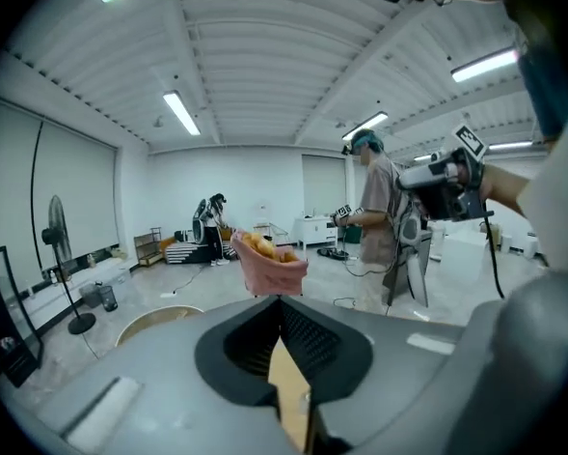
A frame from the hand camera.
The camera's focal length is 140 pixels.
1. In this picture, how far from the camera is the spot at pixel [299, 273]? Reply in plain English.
It's 4.4 feet away.
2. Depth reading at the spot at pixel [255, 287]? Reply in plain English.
Its depth is about 4.2 feet.
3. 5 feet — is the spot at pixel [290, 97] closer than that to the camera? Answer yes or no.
no
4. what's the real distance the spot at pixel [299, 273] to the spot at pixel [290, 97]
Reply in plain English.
roughly 8.9 feet
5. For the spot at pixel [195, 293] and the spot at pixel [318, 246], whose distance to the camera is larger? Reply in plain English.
The spot at pixel [318, 246] is the more distant one.
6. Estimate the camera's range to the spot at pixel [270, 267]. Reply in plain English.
It's about 4.1 feet away.
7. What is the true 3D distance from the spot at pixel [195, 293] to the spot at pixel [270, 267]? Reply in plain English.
Approximately 4.5 feet.
